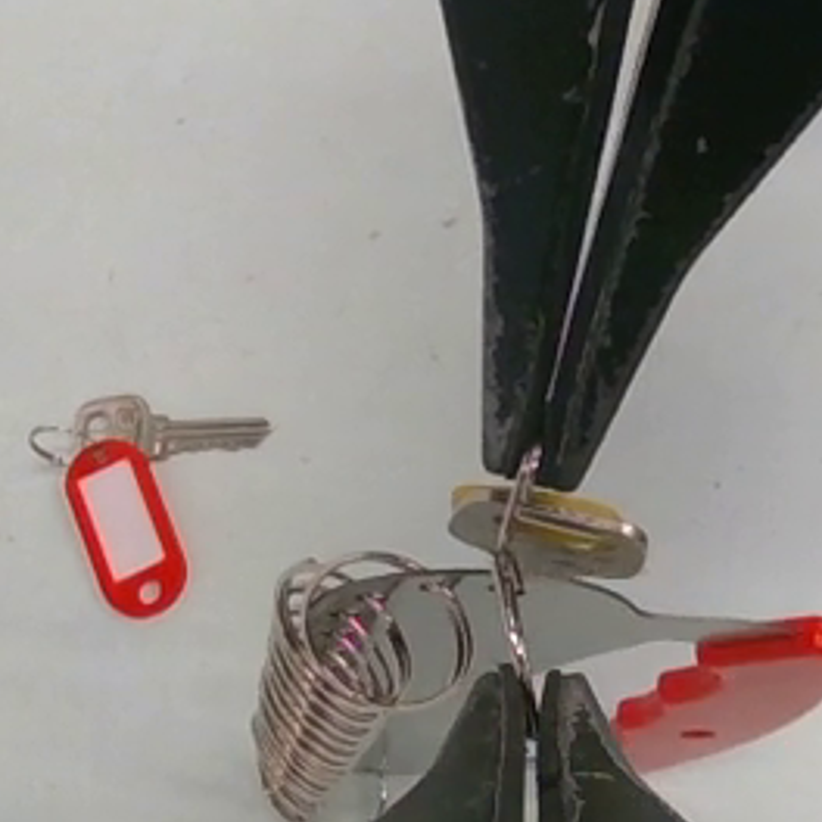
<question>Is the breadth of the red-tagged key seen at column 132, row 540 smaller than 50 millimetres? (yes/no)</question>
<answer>Yes.</answer>
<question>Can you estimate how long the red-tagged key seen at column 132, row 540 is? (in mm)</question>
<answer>48 millimetres.</answer>
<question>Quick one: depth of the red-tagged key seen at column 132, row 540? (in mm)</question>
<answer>304 millimetres.</answer>
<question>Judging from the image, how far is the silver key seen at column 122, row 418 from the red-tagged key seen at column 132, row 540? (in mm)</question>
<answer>35 millimetres.</answer>
